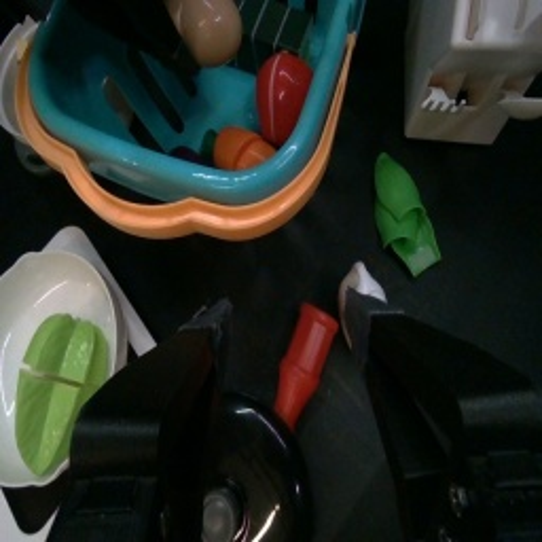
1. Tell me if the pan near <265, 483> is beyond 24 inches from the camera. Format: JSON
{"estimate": false}
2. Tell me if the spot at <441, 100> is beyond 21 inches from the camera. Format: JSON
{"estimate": false}
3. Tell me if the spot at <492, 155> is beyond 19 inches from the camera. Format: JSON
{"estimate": false}
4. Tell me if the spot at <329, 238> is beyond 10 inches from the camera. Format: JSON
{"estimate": true}
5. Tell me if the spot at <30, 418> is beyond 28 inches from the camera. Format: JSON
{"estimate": false}
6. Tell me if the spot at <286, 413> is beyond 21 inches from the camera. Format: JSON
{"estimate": false}
